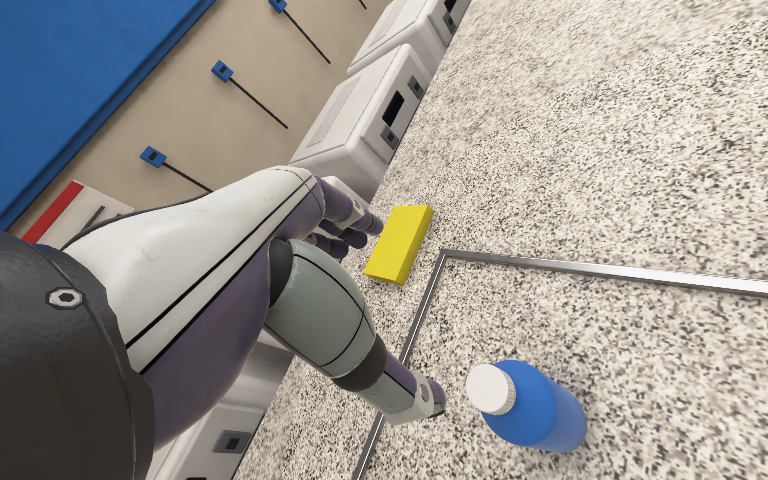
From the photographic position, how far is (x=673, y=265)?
399 mm

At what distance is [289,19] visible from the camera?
2652 millimetres

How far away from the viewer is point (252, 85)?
247.5cm

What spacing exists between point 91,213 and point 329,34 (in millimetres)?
2578

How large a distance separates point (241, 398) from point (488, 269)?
3.264 ft

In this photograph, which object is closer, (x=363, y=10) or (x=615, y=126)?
(x=615, y=126)

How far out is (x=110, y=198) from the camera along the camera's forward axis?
73.58 inches

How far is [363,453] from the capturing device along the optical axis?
546 millimetres

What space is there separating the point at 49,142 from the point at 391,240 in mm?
2224

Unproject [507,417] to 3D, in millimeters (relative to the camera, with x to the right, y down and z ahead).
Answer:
(122, 175, 283)

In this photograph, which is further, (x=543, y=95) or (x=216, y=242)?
(x=543, y=95)

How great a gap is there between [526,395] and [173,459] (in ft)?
3.83

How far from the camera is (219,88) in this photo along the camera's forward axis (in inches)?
91.12

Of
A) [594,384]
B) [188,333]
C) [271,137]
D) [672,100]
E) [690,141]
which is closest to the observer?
[188,333]

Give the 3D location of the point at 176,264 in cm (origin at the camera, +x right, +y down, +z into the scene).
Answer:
(-4.0, 0.5, 5.6)

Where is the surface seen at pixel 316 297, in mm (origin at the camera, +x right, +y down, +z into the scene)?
(-19, 16, 81)

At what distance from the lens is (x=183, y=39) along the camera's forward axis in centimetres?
214.4

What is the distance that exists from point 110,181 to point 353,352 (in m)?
2.63

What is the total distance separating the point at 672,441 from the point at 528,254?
30.2 centimetres

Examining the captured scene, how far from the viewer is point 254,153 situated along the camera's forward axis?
251.7cm

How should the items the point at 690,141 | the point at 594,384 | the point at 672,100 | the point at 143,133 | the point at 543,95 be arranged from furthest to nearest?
the point at 143,133 > the point at 543,95 > the point at 672,100 > the point at 690,141 > the point at 594,384

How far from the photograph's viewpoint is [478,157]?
772 mm

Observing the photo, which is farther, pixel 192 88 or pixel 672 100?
pixel 192 88
